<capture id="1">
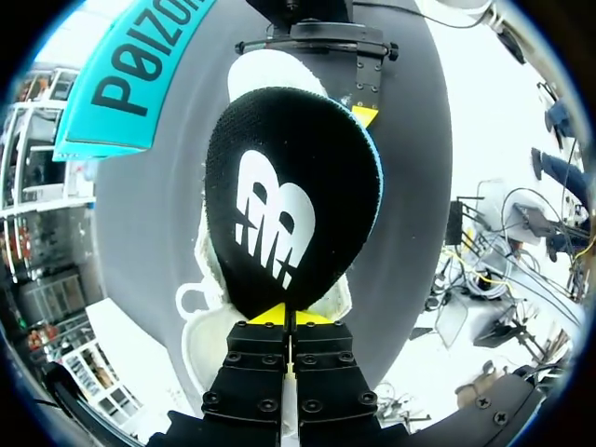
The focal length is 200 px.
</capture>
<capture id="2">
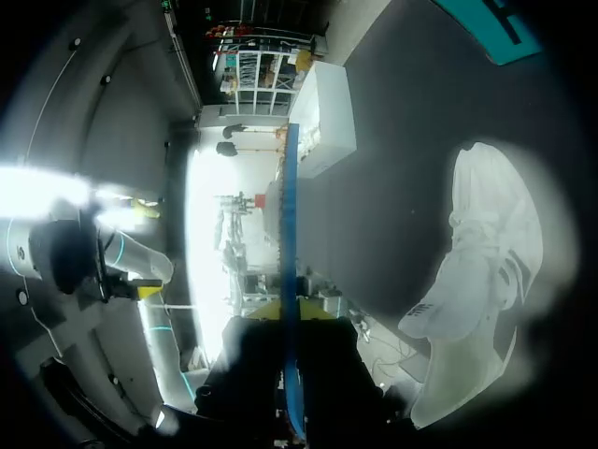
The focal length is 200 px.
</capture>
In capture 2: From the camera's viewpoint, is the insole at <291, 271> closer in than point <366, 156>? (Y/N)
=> Y
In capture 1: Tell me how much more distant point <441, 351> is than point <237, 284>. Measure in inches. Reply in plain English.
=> By about 28.5 in.
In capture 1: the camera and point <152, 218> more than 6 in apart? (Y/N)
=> Y
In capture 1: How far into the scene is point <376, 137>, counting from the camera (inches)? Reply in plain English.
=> About 6.3 in from the camera.
